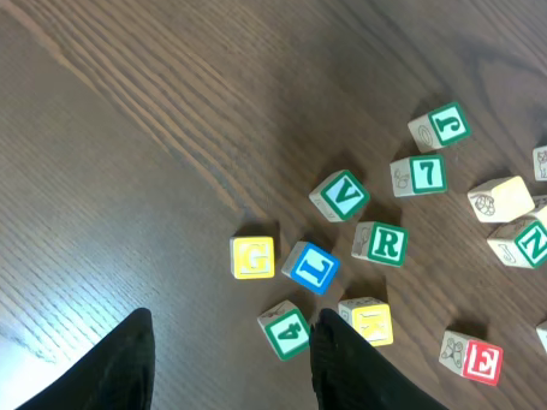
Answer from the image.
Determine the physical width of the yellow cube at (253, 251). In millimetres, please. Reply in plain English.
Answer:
Best guess: 31 millimeters.
